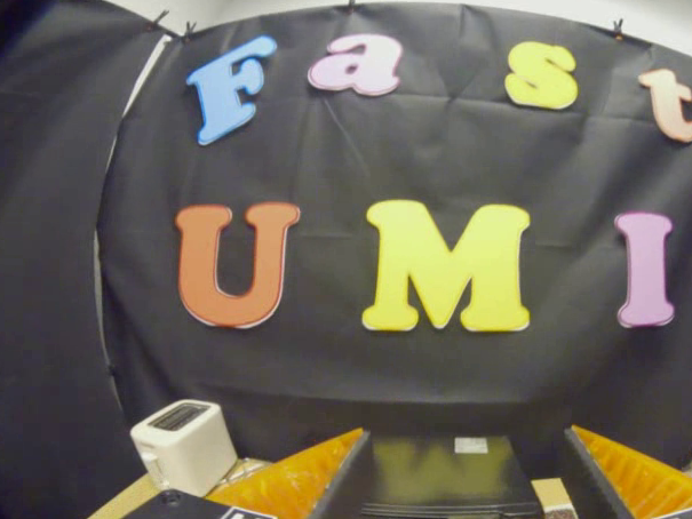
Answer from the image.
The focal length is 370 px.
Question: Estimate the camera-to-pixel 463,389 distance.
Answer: 0.693 meters

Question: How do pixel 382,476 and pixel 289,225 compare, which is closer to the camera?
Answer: Pixel 382,476

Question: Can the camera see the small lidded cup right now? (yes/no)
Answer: No

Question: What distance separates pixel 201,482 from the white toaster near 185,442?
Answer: 0.102 meters

